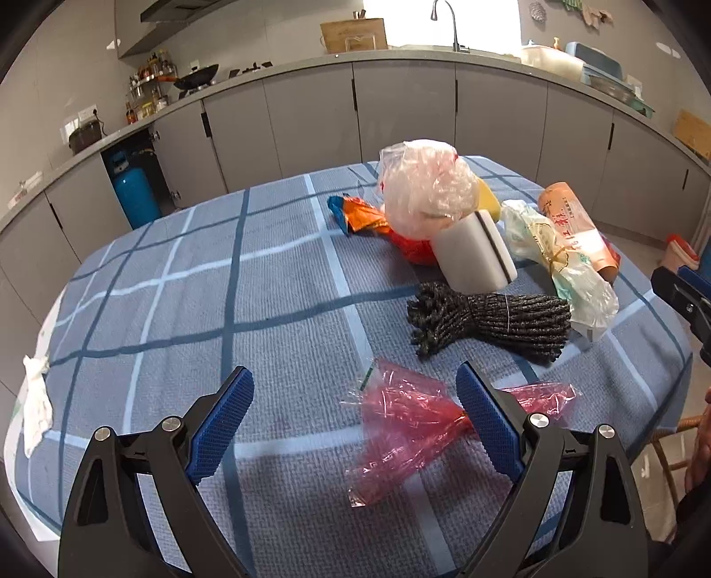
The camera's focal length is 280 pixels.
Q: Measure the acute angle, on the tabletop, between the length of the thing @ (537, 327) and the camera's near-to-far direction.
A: About 75°
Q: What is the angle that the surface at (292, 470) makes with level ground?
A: About 0°
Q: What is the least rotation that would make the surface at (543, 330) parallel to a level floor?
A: About 60°
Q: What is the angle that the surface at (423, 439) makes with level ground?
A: About 27°
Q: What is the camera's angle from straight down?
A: About 46°
